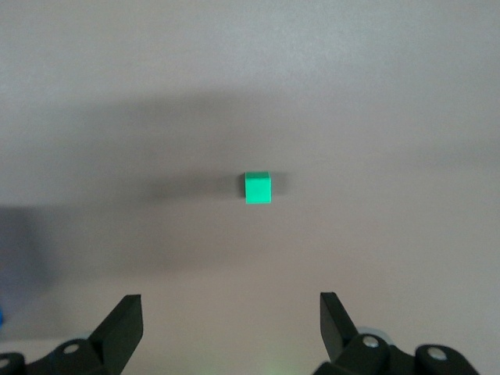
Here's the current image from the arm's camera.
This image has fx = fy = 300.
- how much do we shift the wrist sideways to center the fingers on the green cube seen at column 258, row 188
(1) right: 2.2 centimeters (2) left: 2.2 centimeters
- (1) right: 2.2 centimeters
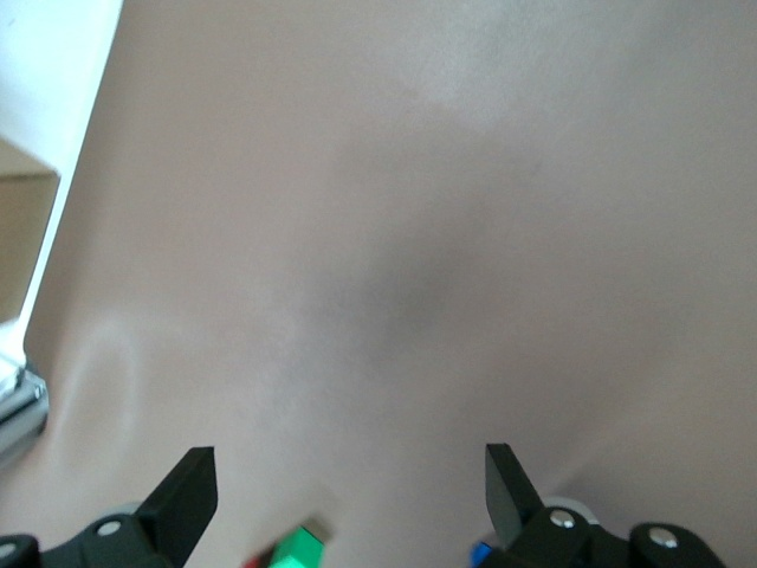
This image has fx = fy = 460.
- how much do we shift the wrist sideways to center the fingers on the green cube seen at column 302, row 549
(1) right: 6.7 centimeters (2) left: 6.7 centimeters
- (2) left: 6.7 centimeters
